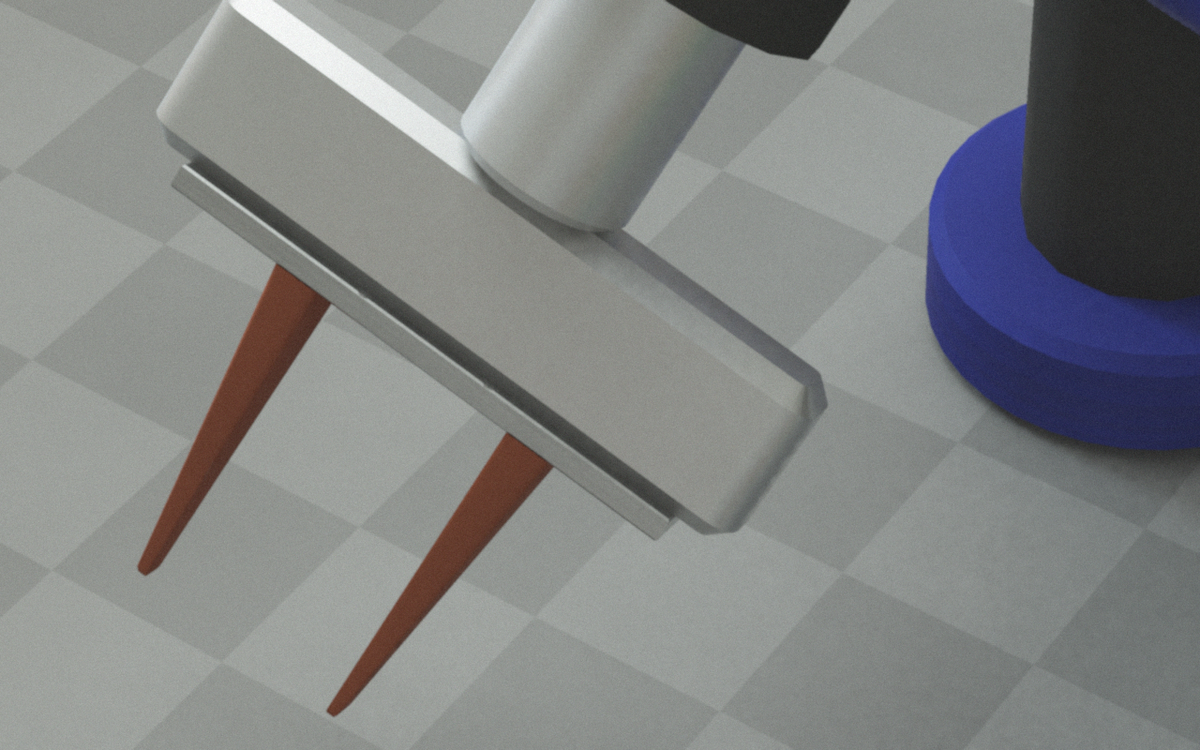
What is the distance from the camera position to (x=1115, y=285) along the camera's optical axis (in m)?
1.016

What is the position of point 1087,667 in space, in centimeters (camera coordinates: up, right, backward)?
(-7.4, 12.4, -97.2)

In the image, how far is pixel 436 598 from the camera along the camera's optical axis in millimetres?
852

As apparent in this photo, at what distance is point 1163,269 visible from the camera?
3.312ft

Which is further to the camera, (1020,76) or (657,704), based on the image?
(1020,76)

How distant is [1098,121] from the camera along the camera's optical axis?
3.225ft

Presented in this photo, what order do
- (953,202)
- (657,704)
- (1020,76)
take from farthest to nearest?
(1020,76), (953,202), (657,704)

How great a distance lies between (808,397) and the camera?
81.5 centimetres

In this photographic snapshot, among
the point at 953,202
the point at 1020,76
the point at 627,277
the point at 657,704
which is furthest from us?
the point at 1020,76

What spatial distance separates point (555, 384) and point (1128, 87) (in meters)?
0.217

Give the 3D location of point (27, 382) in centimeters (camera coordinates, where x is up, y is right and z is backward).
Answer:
(-0.2, -15.8, -105.6)

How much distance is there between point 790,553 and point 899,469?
0.043m

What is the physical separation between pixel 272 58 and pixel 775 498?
9.63 inches

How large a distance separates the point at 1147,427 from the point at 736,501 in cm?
22.8

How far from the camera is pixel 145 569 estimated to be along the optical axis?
871 mm

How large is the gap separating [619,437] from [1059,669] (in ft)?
0.642

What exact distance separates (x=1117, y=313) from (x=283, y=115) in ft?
0.915

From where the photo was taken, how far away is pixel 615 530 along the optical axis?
1010 millimetres

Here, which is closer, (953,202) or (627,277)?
(627,277)

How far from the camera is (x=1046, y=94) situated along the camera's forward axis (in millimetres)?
996

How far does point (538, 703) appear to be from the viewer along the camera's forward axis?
3.173ft

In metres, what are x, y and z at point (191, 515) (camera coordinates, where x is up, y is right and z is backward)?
(-0.032, -0.093, -0.874)
